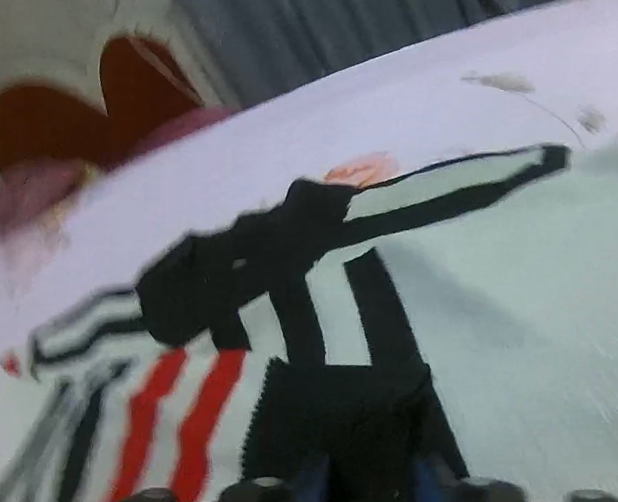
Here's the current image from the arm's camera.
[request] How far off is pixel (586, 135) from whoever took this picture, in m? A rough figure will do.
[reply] Approximately 0.24 m.
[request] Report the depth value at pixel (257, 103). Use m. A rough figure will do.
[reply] The camera is 1.57 m from pixel (257, 103).
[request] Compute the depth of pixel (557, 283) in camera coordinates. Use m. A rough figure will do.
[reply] Around 0.18 m.
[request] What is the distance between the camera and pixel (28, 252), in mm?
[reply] Maybe 577 mm.
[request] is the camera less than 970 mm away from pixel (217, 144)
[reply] yes
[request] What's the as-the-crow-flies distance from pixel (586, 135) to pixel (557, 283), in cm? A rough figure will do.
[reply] ~12 cm
